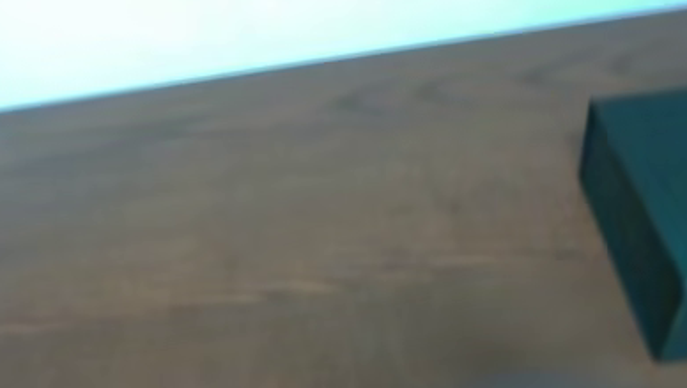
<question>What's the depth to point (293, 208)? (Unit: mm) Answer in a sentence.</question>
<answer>The camera is 516mm from point (293, 208).</answer>
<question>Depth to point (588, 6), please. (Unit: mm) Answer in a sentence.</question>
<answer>It's 672mm away.</answer>
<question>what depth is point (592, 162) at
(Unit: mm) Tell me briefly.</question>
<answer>About 434mm from the camera.</answer>
